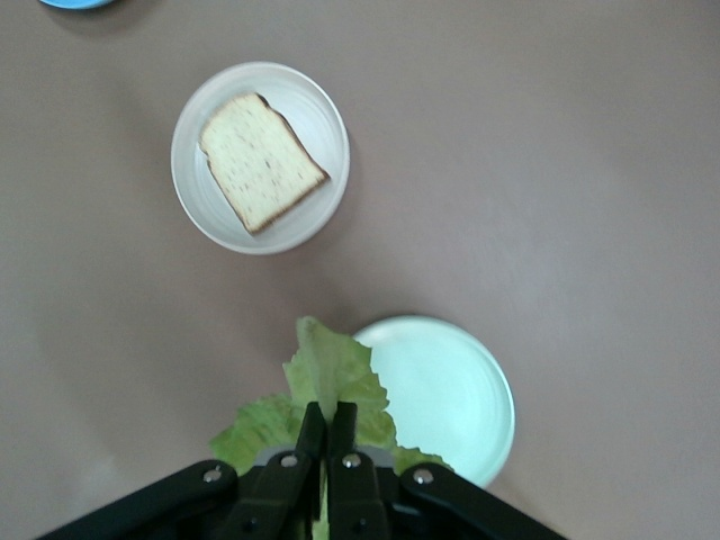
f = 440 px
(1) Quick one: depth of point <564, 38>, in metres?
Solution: about 0.429 metres
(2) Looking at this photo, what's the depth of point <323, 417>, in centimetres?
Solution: about 14.6 centimetres
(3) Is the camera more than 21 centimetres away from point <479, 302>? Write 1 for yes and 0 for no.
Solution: 1
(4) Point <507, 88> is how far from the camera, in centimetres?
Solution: about 44.0 centimetres
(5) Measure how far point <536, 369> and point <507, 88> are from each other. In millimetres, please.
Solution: about 290 millimetres
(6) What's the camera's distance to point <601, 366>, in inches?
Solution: about 17.3 inches
